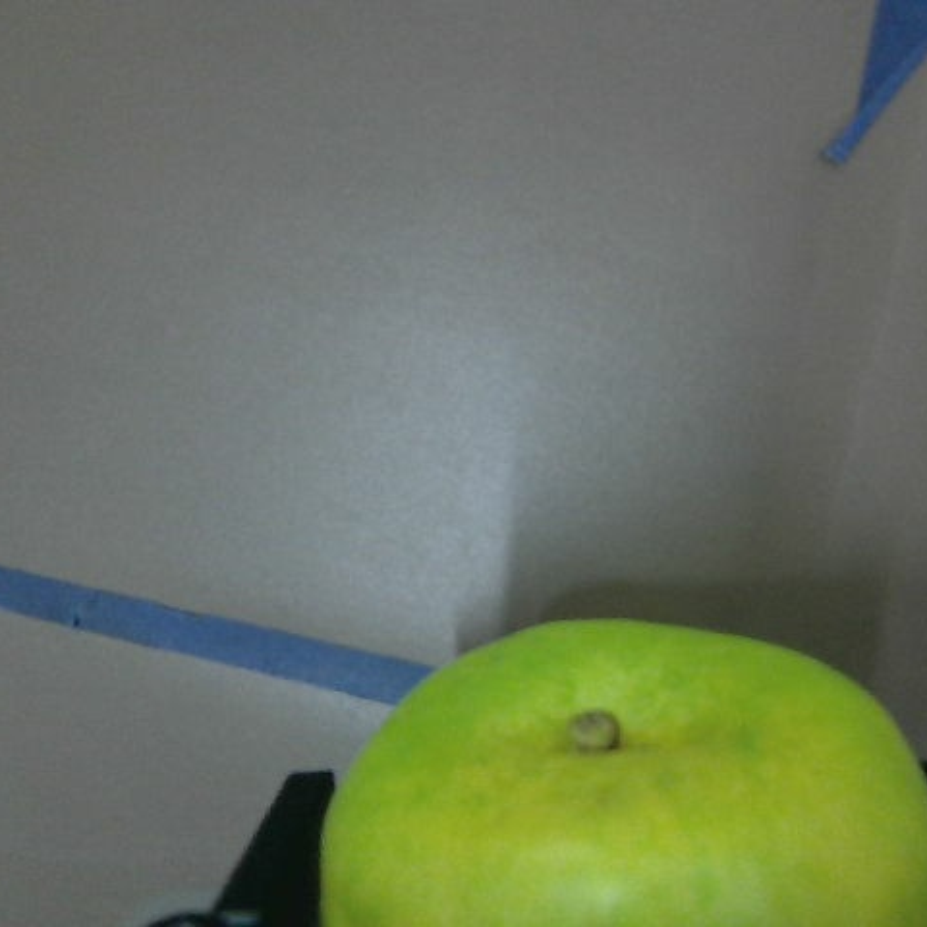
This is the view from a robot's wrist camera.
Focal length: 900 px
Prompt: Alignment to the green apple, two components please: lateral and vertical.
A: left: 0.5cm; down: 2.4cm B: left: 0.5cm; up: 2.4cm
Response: B

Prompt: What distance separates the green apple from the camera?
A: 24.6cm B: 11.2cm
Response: B

